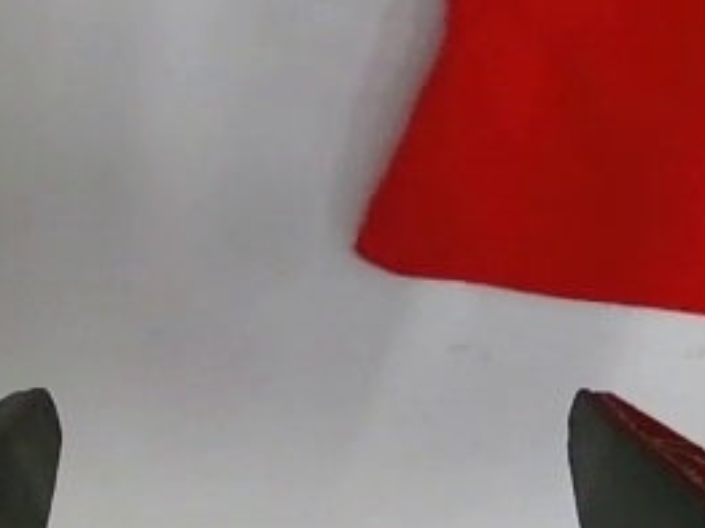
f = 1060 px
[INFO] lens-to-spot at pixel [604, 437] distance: 137mm
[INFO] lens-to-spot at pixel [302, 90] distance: 177mm
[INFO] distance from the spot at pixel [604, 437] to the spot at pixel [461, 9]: 67mm
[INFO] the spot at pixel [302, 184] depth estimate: 190mm
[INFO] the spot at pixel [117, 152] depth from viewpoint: 189mm
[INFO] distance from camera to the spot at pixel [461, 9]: 161mm
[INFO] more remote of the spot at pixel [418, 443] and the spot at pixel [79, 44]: the spot at pixel [418, 443]
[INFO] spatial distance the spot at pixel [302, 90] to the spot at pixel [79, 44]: 38mm
